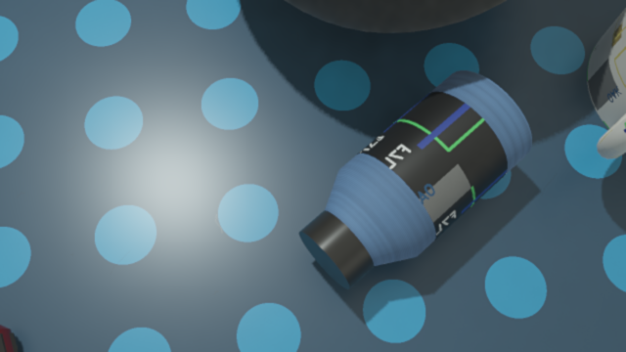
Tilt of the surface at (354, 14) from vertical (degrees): 15°
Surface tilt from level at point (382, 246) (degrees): 53°
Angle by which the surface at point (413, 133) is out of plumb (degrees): 60°
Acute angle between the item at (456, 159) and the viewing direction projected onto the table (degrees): 44°
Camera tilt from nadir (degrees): 19°
